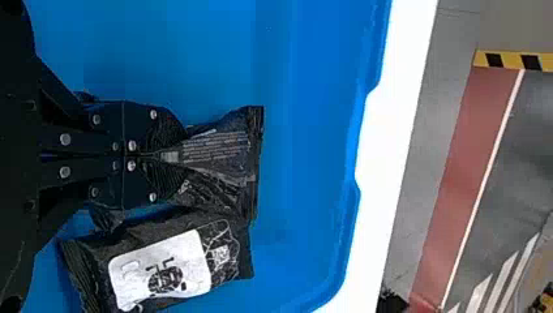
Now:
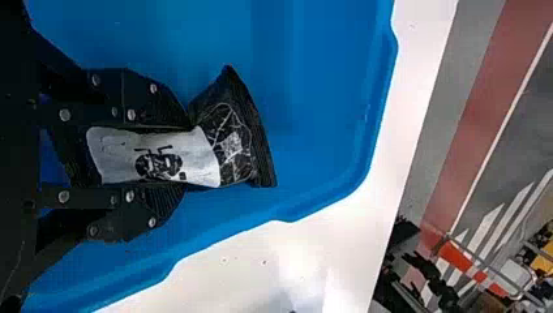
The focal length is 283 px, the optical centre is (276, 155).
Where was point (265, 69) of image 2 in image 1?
[261, 195]
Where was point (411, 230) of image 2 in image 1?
[399, 305]
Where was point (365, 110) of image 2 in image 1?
[338, 236]
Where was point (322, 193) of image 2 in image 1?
[305, 301]
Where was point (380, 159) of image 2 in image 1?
[357, 254]
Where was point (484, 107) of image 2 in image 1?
[459, 179]
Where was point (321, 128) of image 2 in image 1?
[304, 242]
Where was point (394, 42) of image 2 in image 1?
[358, 191]
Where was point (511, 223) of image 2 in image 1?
[503, 296]
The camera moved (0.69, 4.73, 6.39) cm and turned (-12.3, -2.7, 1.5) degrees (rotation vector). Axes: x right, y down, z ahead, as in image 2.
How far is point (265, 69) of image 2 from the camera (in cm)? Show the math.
In image 1: (261, 195)
Lens distortion: small
Corrected for the turn = (261, 195) rotated by (12.3, 2.7, -1.5) degrees = (275, 134)
Parallax in y = 134 - 69 = 65 px
Pixels from centre = 134 - 155 = -21 px
Depth = (focal length * move down - pixels from centre * move ahead) / parallax = (283 * 4.73 - (-21) * 6.39) / 65 = (1338.59 - (-134.19)) / 65 = 1472.78 / 65 = 22.7 cm
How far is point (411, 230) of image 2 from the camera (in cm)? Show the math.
In image 1: (399, 305)
Lens distortion: small
Corrected for the turn = (399, 305) rotated by (12.3, 2.7, -1.5) degrees = (407, 233)
Parallax in x = 407 - 411 = -4 px, too small to triangulate
Depth ≈ 190.3 cm
